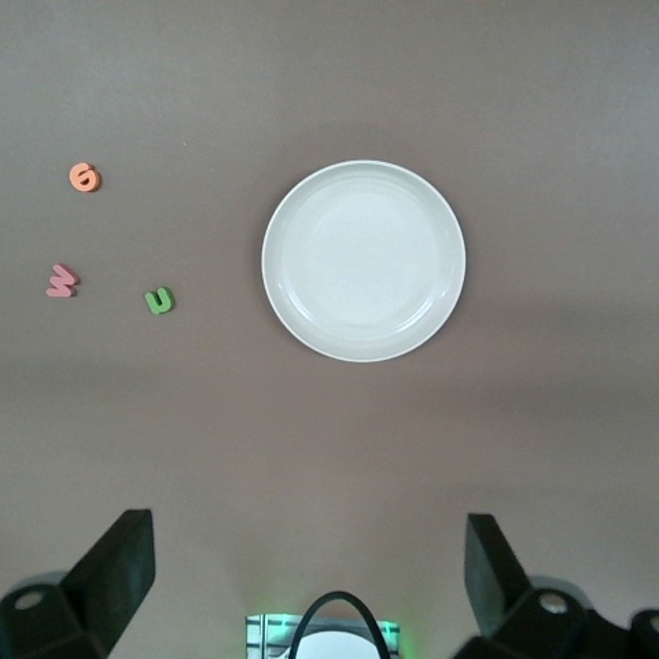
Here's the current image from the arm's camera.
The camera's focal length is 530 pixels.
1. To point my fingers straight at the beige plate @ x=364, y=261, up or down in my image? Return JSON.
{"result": "up"}
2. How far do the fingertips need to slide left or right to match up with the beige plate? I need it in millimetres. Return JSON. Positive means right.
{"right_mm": 30}
